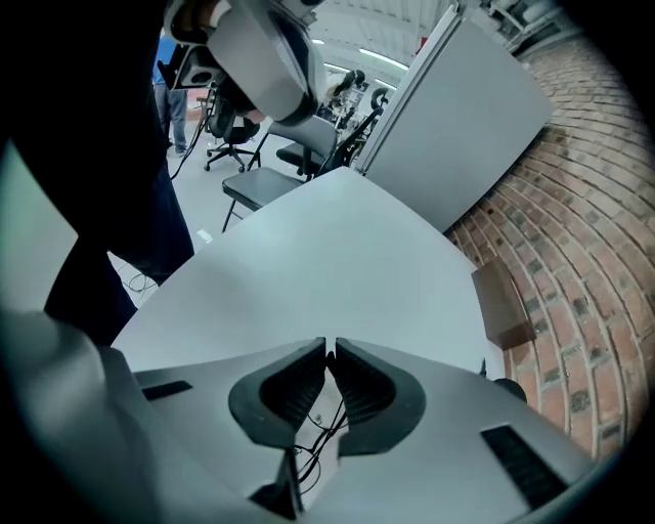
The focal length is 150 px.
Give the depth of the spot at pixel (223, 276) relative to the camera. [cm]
Estimated at 12.2 centimetres.
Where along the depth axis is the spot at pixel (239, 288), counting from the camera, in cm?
Approximately 12.3 centimetres.
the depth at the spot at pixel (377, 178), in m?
It's about 0.627 metres away.
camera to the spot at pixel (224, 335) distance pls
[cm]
About 9.8 centimetres from the camera.
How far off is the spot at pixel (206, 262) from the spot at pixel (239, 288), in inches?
roughly 1.7 inches
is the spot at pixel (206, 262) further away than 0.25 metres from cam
No.
